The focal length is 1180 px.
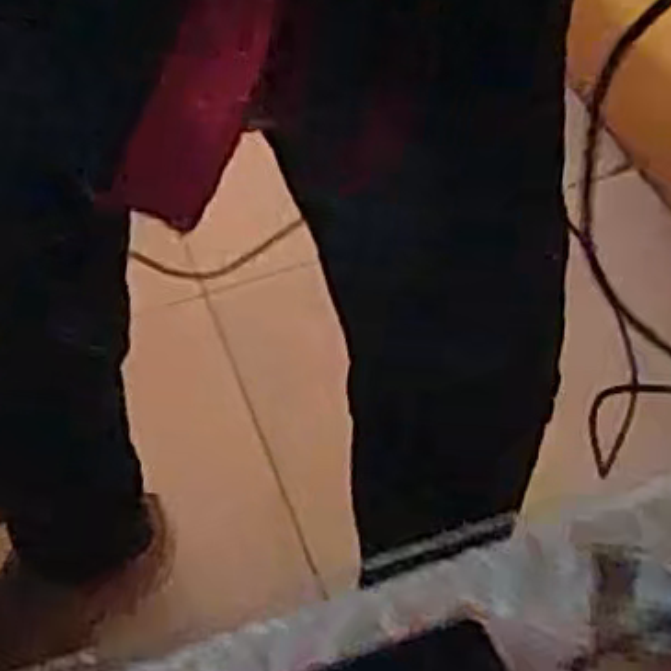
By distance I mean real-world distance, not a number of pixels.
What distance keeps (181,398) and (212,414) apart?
3.0 cm

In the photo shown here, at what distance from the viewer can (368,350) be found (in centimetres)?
70.3

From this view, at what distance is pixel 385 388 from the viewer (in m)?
0.698

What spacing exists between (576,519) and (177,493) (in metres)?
0.538

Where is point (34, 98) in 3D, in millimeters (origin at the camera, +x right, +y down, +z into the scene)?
(-118, -93, 452)

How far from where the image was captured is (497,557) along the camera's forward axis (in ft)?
1.534

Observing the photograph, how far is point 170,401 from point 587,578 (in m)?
0.575

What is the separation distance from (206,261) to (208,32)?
50.9cm

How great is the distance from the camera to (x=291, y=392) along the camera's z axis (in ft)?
3.307

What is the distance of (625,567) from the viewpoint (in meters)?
0.470

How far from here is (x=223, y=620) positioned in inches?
37.21

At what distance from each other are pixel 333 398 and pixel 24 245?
0.530 meters

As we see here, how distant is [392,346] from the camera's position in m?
0.691

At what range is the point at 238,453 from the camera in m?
0.988

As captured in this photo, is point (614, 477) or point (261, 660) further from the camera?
point (614, 477)

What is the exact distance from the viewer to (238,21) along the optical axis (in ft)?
1.413

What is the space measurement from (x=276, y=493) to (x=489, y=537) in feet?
1.698

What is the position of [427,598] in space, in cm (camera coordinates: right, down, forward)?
(3.6, 10.2, 46.6)

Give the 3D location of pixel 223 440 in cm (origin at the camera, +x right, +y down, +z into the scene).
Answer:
(-9.4, 8.7, 99.2)
